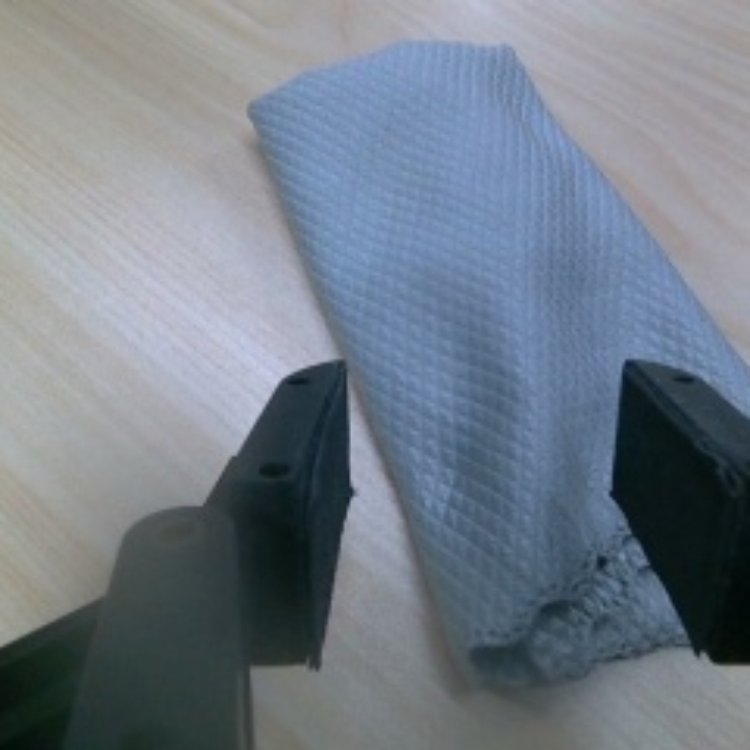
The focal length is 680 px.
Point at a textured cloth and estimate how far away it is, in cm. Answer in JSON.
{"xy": [501, 285], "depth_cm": 13.1}
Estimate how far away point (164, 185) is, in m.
0.16
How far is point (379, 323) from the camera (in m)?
0.13
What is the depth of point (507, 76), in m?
0.17
